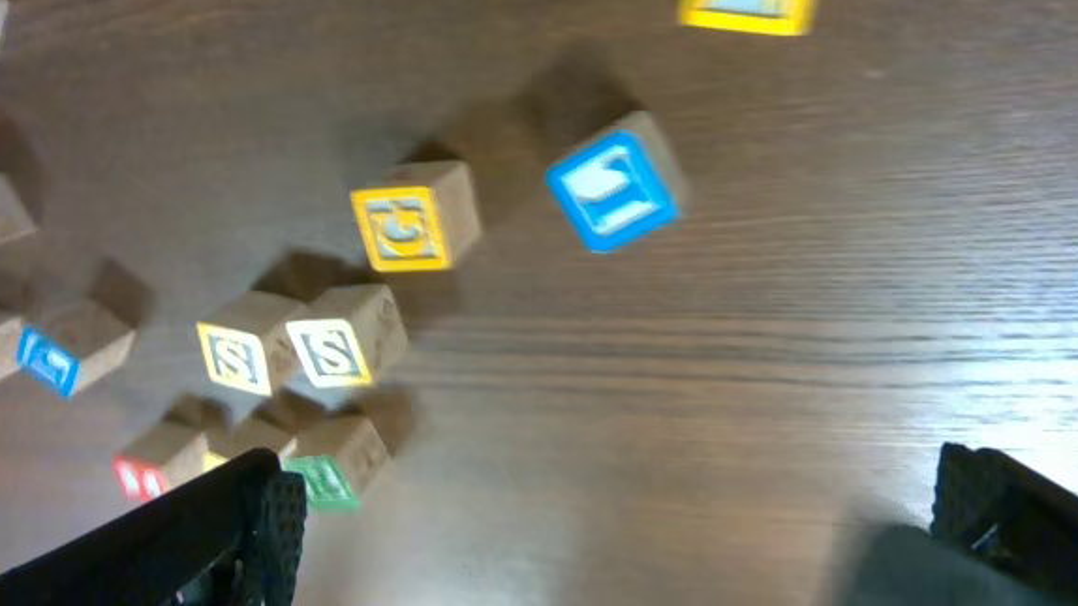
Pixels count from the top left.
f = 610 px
Prompt: Given the blue-faced cube near [76, 344] and the block near [417, 211], return the one closer to the camera. Use a full sentence.
Response: Between the block near [417, 211] and the blue-faced cube near [76, 344], the nearer to the camera turns out to be the block.

Prompt: The block near [417, 211] width? No need to be exact. Use a full sentence.
Response: Measured across, the block near [417, 211] comes to 41 mm.

